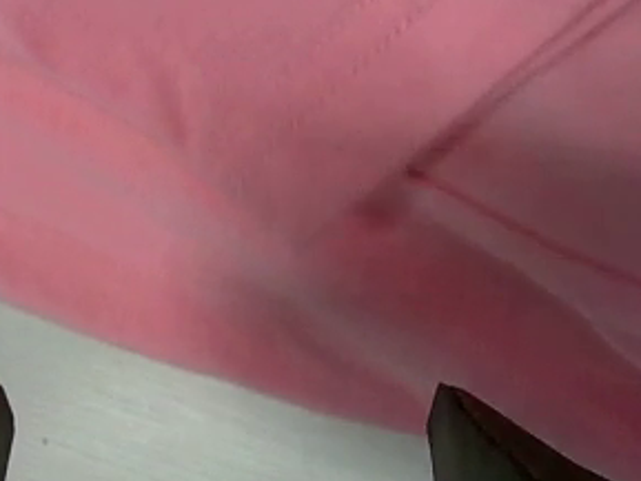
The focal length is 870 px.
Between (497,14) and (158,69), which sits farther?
(158,69)

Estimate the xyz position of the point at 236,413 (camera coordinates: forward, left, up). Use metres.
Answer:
(0.223, 0.022, -0.045)

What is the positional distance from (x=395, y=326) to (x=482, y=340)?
0.061 feet

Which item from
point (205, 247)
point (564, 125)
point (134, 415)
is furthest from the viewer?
point (134, 415)

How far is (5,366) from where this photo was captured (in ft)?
0.87

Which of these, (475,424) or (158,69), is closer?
(475,424)

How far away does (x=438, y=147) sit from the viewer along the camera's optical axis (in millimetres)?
157

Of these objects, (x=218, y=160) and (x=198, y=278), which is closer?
(x=218, y=160)

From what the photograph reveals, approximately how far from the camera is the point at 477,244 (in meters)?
0.16

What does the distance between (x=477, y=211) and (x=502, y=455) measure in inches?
2.41

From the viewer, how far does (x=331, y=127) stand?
16.5cm

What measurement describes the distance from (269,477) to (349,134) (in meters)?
0.11

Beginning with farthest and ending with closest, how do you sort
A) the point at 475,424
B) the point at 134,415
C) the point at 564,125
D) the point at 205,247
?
the point at 134,415 → the point at 205,247 → the point at 564,125 → the point at 475,424

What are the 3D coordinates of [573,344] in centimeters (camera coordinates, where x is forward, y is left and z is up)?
(16.5, -4.7, -2.0)

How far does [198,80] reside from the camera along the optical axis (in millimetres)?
174

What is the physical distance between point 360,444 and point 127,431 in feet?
0.27

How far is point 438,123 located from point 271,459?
0.11 m

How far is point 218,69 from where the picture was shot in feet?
0.56

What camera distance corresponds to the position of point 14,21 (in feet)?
0.62

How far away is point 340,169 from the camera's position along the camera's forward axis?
0.17m

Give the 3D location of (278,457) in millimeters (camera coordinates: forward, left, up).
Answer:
(225, 11, -57)

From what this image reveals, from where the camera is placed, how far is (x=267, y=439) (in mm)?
223
